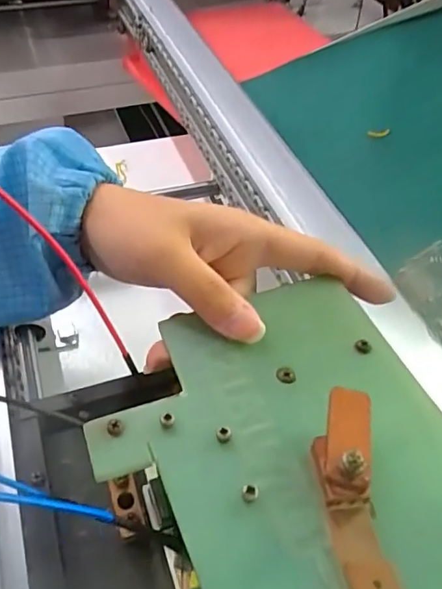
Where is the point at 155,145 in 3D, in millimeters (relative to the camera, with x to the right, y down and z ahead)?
(-82, -186, 610)

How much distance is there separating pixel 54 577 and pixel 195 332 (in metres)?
0.13

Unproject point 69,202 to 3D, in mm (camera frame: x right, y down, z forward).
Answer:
(-76, -46, 244)

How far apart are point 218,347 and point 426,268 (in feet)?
0.61

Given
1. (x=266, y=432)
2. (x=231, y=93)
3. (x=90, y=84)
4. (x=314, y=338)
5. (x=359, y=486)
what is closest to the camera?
(x=359, y=486)

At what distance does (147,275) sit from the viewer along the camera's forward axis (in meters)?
0.23

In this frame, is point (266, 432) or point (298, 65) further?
point (298, 65)

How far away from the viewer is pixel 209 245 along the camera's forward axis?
0.775ft

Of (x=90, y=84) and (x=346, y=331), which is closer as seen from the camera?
(x=346, y=331)

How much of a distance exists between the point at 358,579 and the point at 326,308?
111 millimetres

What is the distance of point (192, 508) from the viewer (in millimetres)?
184

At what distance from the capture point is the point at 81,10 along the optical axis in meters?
0.77

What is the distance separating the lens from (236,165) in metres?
0.43

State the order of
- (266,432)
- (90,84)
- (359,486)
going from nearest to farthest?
(359,486)
(266,432)
(90,84)

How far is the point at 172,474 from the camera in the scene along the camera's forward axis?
0.19 m

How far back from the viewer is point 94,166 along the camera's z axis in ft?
0.85

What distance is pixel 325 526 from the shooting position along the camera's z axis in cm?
18.2

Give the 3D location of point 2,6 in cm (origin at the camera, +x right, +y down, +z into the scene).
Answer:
(-32.8, -43.6, 70.2)

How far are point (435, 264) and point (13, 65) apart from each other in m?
0.64

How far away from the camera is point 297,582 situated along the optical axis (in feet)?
0.56

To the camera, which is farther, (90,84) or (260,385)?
(90,84)

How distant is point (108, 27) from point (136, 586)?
0.78 m

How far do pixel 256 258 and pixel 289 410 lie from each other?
0.241 ft
